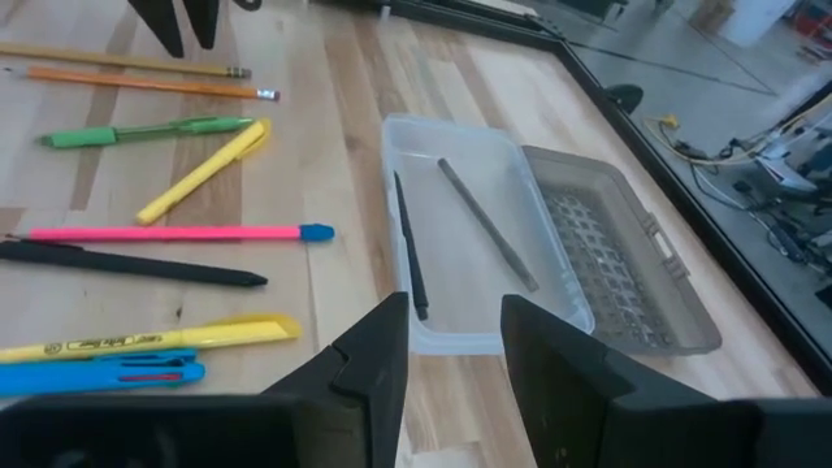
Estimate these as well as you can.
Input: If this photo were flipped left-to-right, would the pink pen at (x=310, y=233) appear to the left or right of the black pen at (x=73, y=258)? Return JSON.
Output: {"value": "left"}
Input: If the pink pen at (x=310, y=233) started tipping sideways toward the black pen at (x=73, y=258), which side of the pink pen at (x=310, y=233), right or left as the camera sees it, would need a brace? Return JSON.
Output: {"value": "left"}
